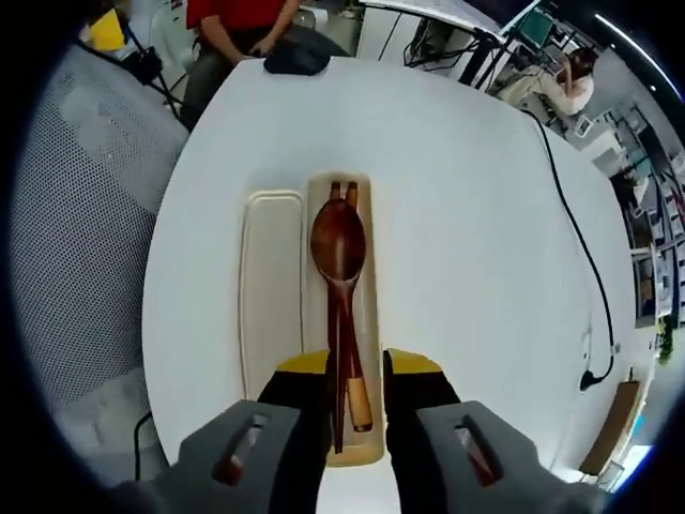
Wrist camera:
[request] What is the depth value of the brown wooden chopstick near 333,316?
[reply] 160 millimeters.
